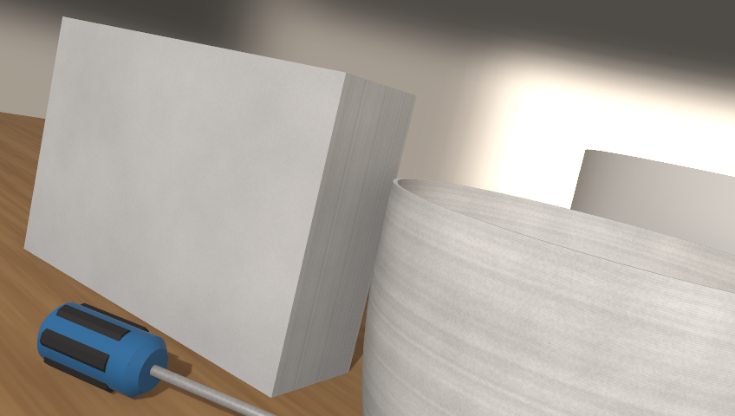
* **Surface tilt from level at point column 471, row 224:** 90°
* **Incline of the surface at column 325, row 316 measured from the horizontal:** 90°
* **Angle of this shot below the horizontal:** 8°
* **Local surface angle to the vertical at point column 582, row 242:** 1°
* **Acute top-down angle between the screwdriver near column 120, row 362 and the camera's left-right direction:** 20°
